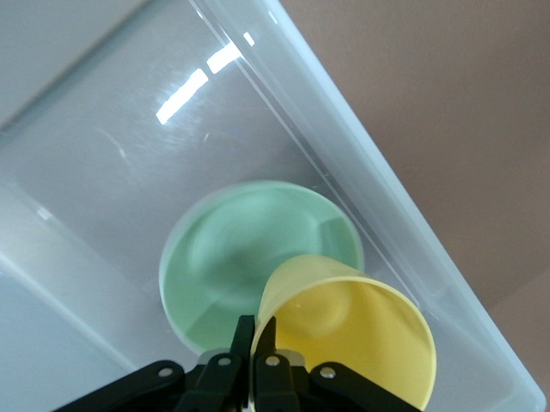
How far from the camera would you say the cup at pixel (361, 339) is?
7.6in.
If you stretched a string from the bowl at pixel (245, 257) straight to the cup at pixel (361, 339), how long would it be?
3.6in.
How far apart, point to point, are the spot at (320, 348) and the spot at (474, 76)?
8.3in.
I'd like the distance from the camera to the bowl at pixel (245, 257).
9.2in.
